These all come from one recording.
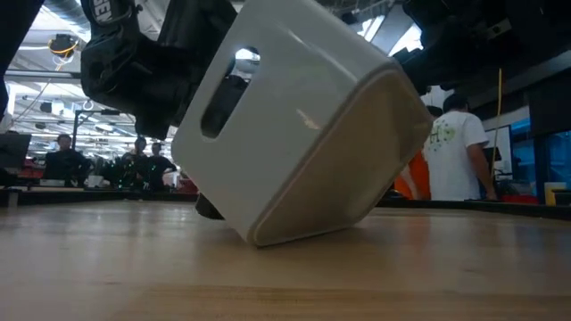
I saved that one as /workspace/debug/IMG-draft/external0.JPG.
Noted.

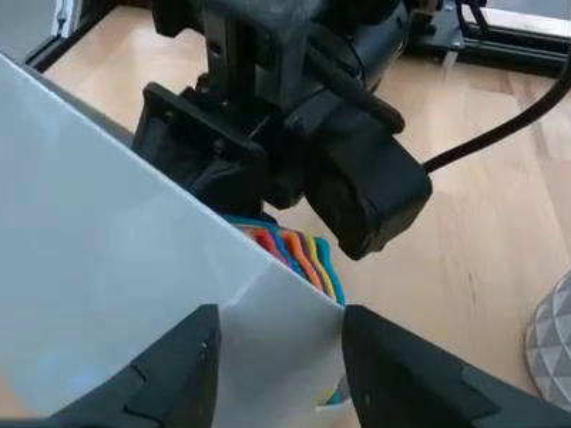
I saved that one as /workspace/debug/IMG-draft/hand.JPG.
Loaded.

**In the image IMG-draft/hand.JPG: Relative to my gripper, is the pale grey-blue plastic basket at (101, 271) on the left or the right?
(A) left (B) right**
A

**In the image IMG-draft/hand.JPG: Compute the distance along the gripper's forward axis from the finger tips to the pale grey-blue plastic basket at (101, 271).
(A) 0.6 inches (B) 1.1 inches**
B

